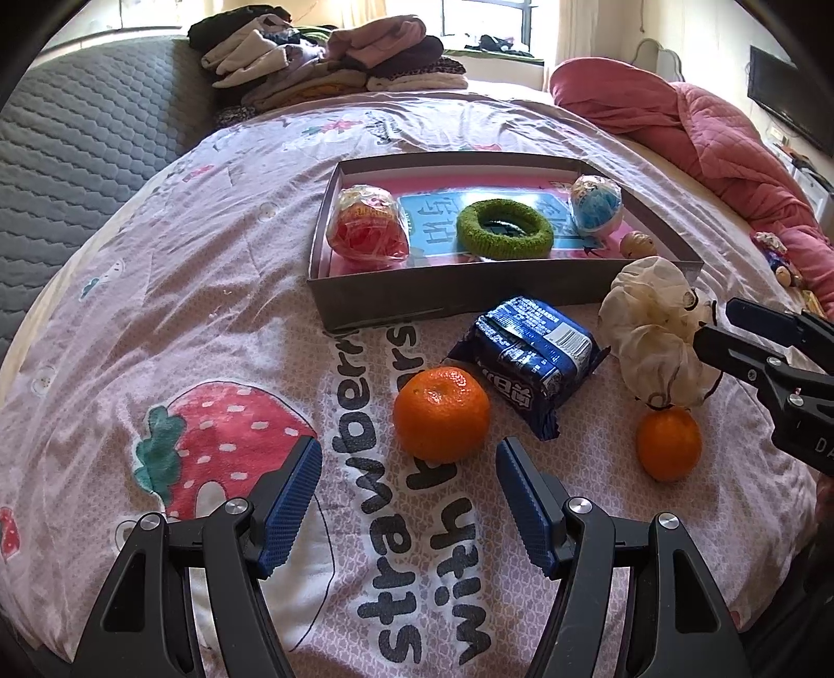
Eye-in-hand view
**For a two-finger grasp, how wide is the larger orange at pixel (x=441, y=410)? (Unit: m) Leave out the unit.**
0.038

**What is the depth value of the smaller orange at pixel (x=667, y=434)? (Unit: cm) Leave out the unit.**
11.1

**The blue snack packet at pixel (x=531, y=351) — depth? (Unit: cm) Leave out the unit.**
13.3

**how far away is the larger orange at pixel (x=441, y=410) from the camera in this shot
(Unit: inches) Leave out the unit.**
4.7

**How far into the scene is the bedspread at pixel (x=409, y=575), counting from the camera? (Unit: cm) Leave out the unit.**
10.5

